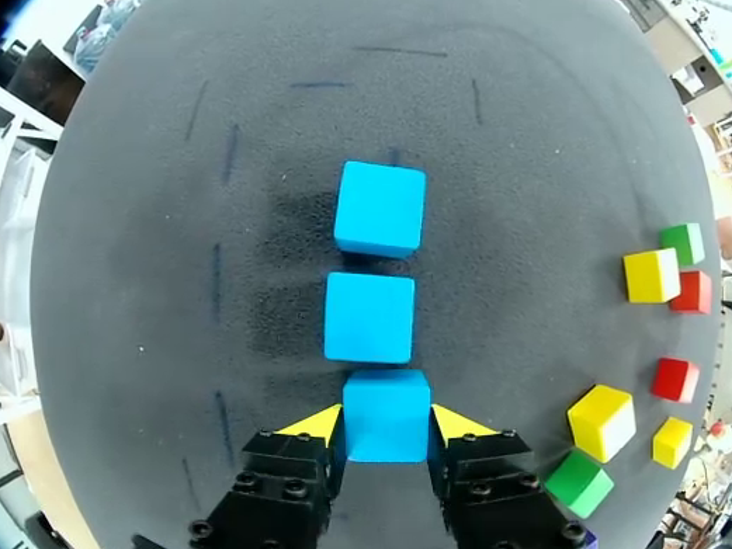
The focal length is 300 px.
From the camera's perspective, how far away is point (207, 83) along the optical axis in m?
0.14

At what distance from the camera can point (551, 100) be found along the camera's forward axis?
0.14 m

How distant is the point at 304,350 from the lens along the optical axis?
12.7 cm

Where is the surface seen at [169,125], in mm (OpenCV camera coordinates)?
(-121, -93, 135)

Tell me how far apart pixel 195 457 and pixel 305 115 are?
191 mm

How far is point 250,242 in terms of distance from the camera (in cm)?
13.0

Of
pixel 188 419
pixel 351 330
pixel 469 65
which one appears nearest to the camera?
pixel 351 330

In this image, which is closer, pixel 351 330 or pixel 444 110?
pixel 351 330

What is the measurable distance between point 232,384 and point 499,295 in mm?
135

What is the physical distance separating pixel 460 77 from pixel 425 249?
11.1 centimetres

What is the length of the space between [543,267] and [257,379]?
0.15m

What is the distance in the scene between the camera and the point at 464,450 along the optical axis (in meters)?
0.07

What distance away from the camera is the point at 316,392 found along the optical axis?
125mm

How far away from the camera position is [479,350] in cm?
12.9

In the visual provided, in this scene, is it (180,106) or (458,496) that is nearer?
(458,496)

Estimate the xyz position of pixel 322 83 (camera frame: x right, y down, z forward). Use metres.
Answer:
(-0.026, -0.106, 0.139)

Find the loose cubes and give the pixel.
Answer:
[651, 274]

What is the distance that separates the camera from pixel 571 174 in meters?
0.14
